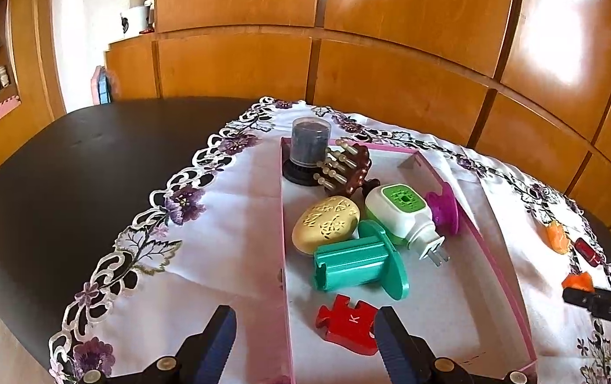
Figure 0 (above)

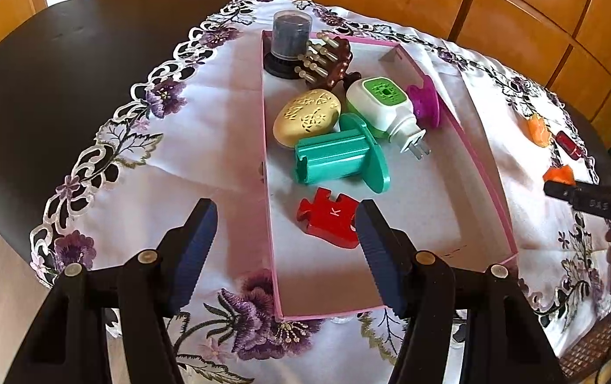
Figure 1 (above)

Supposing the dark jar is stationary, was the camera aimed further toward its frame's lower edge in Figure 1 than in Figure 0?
yes

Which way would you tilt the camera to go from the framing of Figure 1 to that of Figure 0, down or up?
up

